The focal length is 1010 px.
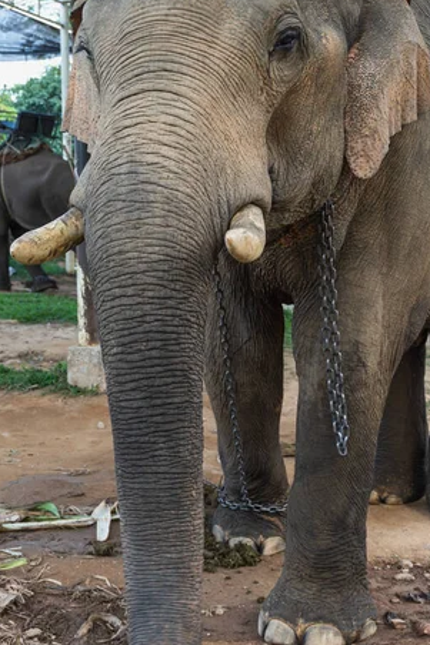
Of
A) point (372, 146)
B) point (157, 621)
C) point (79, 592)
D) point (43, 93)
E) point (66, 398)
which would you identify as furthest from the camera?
point (43, 93)

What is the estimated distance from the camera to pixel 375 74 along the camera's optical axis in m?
2.94

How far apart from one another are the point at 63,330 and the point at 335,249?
6.92 m

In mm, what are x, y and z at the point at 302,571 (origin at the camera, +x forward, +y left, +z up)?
(3299, -281, -803)

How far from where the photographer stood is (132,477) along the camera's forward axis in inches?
88.0

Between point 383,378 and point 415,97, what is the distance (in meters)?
0.92

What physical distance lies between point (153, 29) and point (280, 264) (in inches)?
44.1

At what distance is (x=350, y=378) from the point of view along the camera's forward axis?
3.24 meters

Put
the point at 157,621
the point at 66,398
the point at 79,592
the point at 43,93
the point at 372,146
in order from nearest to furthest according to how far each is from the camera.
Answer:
the point at 157,621 < the point at 372,146 < the point at 79,592 < the point at 66,398 < the point at 43,93

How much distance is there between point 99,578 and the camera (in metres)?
3.66

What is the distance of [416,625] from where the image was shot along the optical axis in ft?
11.0

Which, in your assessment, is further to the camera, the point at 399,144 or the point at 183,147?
the point at 399,144

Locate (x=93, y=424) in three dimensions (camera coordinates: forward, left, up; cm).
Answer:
(632, 76, -64)

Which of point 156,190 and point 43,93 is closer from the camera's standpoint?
point 156,190

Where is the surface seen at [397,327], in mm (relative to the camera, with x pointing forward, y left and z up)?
(3409, -613, -16)

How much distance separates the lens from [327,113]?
286 centimetres

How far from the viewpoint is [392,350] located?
3.40 metres

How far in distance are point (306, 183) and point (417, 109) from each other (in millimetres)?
596

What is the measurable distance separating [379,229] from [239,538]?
1.52m

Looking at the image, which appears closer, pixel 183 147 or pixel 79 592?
pixel 183 147

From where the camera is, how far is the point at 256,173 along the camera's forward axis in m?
2.47

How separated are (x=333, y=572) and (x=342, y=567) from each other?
36 millimetres

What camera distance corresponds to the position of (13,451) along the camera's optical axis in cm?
573
